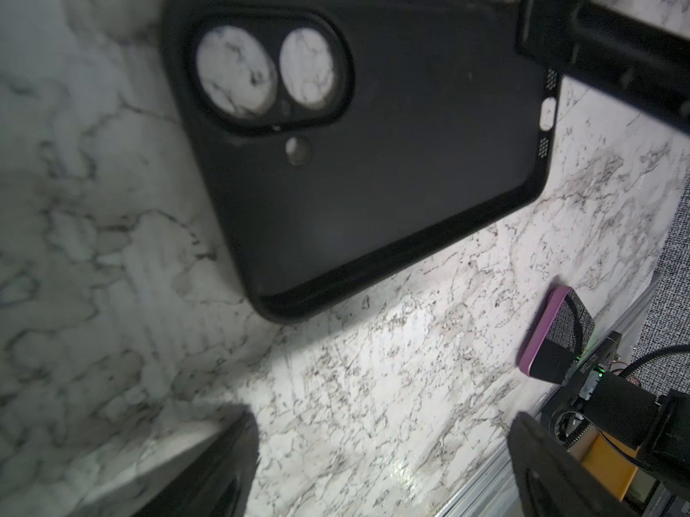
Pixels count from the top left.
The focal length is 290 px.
Seen from the camera, of the spot at pixel x=123, y=476 and the spot at pixel x=515, y=144 the further one is the spot at pixel x=515, y=144.
